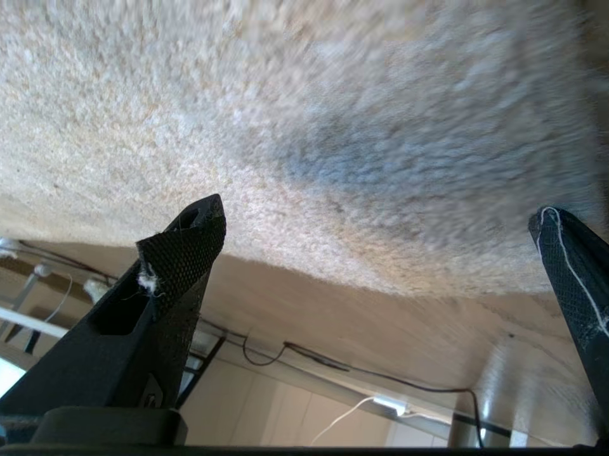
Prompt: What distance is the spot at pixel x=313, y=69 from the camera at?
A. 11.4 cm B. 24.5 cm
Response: A

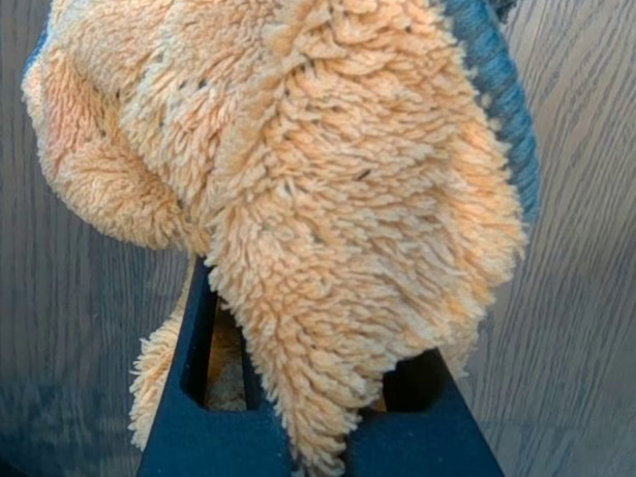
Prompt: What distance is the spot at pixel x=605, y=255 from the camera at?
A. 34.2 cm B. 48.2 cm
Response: B

